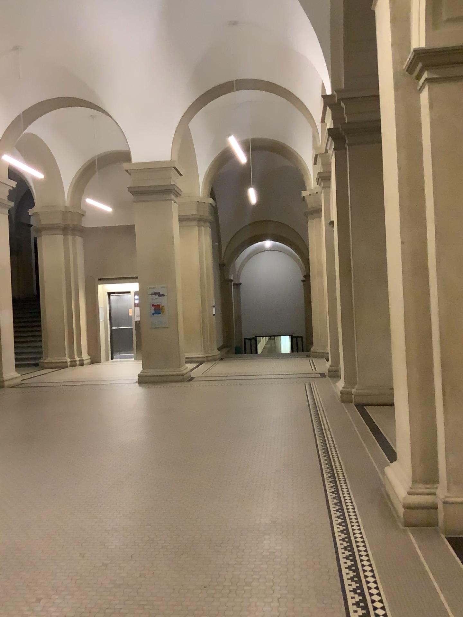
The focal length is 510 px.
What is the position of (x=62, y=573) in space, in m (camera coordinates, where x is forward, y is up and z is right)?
(3.06, -1.62, -1.00)

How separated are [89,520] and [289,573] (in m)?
1.63

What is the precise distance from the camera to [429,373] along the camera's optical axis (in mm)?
3602

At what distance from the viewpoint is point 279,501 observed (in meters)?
3.99

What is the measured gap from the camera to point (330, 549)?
3.19m

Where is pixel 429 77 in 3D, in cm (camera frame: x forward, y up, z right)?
(344, 151, 134)

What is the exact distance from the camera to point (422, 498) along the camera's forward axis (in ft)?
11.6

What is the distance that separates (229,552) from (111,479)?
1.79 metres

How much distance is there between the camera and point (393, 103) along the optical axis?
3.68 m

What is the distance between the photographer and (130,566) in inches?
123

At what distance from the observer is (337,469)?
15.0 ft

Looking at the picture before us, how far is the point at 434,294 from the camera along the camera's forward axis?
3516mm

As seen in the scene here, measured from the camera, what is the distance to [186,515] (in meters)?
3.81

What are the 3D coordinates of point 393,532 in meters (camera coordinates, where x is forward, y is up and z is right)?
(3.38, -1.53, 1.08)

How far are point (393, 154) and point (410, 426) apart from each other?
1.95m
